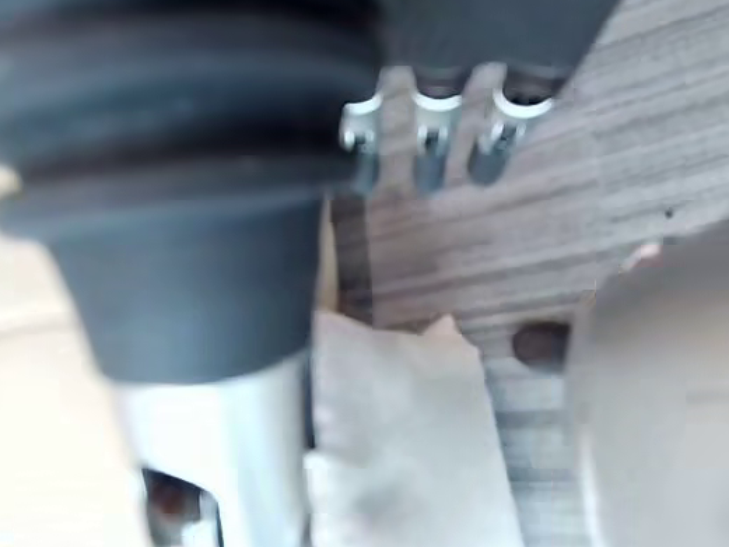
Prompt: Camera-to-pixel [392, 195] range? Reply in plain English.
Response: The distance from the camera to pixel [392, 195] is 25 in.

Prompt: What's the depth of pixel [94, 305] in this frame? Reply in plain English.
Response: The range from the camera to pixel [94, 305] is 3 in.

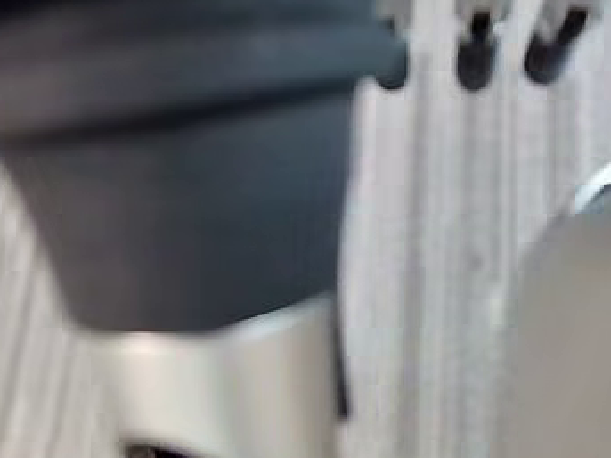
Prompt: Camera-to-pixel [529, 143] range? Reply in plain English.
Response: The distance from the camera to pixel [529, 143] is 22 in.

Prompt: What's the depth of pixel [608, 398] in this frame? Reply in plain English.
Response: The range from the camera to pixel [608, 398] is 5 in.

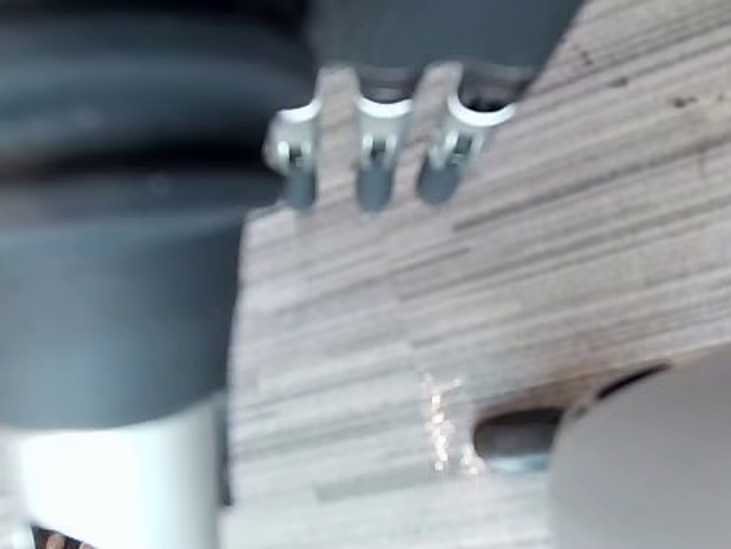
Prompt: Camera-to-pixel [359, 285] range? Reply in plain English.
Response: The distance from the camera to pixel [359, 285] is 24 in.

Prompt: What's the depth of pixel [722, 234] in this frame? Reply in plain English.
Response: The range from the camera to pixel [722, 234] is 21 in.

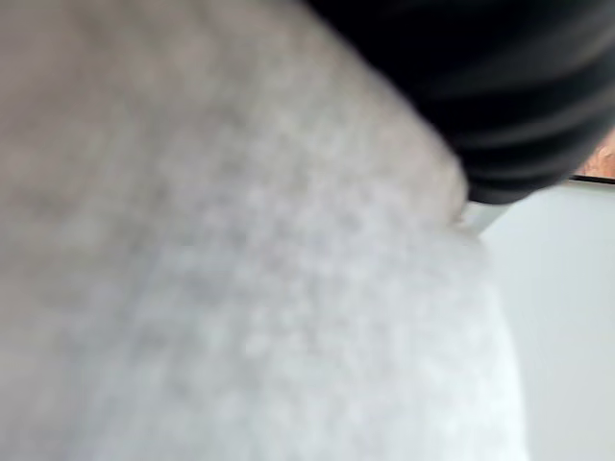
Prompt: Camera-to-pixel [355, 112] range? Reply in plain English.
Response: The distance from the camera to pixel [355, 112] is 3 in.

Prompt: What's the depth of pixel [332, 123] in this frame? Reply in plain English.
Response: The range from the camera to pixel [332, 123] is 3 in.

